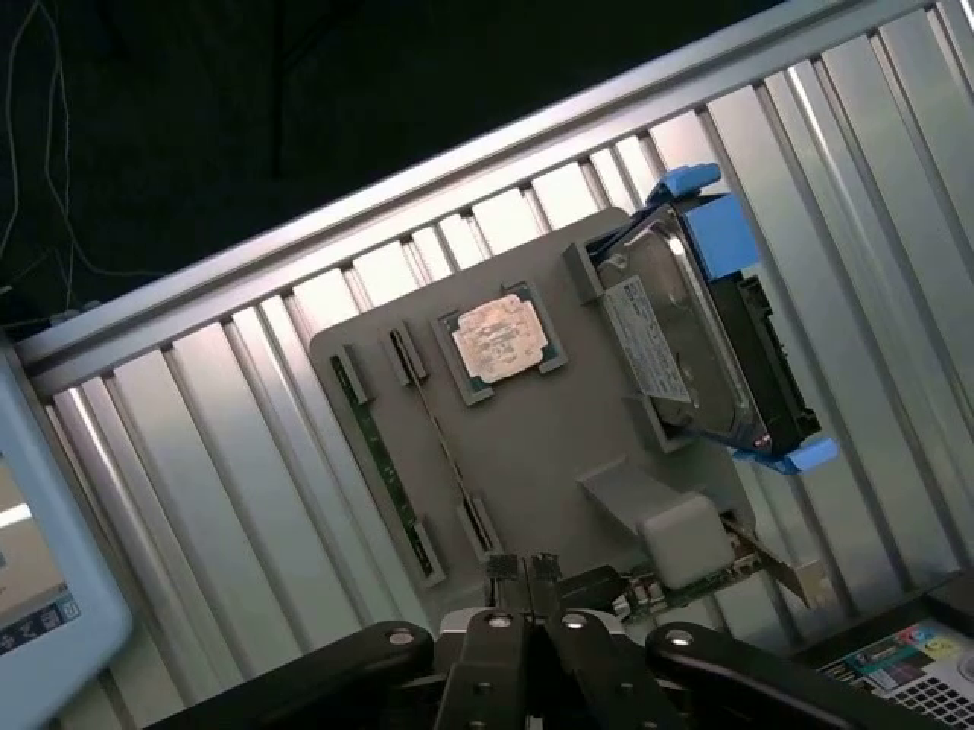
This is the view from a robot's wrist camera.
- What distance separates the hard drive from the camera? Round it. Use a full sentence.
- Measured from the camera, the hard drive is 23 cm away.
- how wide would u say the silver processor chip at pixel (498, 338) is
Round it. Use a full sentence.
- From the image, the width of the silver processor chip at pixel (498, 338) is estimated at 5 cm.
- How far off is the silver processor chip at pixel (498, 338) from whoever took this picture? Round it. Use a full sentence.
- The silver processor chip at pixel (498, 338) appears at a camera distance of 34 cm.
